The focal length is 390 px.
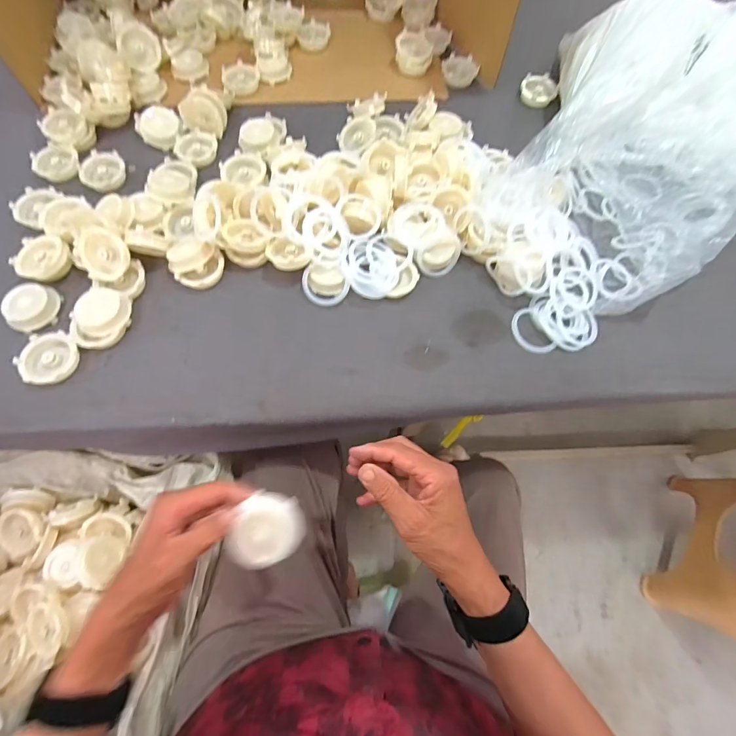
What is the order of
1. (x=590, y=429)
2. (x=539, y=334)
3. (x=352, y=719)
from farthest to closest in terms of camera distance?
(x=590, y=429)
(x=539, y=334)
(x=352, y=719)

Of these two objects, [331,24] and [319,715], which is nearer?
[319,715]

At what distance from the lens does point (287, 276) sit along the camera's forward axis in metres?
0.493

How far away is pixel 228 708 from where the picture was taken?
14.04 inches

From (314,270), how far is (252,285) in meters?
0.080

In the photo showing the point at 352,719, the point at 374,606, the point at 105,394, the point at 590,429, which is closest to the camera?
the point at 352,719

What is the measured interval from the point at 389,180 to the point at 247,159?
0.198 meters

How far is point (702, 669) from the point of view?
0.941m

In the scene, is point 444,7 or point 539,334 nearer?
point 539,334

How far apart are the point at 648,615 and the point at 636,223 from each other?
1011 millimetres

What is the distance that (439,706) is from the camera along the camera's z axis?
0.366 meters

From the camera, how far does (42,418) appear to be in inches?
16.25

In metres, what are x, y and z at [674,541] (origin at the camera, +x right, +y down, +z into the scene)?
(0.818, 0.464, 1.045)

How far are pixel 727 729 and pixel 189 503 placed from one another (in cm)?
136.7

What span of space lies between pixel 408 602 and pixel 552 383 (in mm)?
338

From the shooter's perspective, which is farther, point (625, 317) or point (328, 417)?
point (625, 317)

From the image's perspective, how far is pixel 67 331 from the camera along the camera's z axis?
0.441 meters

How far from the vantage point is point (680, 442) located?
1.140m

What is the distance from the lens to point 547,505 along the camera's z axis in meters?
1.097

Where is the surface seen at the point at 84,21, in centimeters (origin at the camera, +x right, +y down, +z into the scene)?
(-43.8, -53.4, 60.4)

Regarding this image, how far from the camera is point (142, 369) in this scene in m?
0.437

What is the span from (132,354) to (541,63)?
0.828 meters

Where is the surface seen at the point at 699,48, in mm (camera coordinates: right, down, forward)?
(422, -406, 499)
